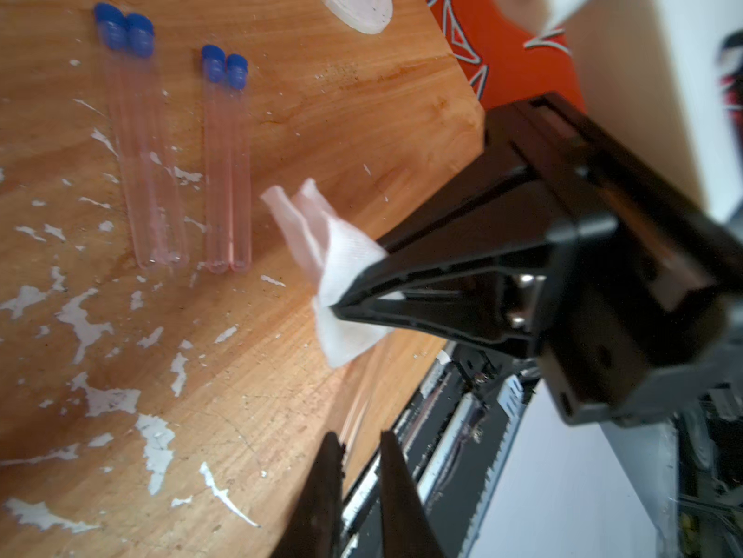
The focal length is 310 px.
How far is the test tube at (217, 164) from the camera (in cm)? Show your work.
Real size ≈ 16.4 cm
Edge pixels: (215, 46), (219, 272)
Size in the image = √((219 - 215)² + (272 - 46)²) = 226 px
Depth = focal length × real size / size in the image = 310 × 16.4 / 226 = 22.5 cm
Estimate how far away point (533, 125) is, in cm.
11.2
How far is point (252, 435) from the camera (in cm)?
19.9
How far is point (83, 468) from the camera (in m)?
0.153
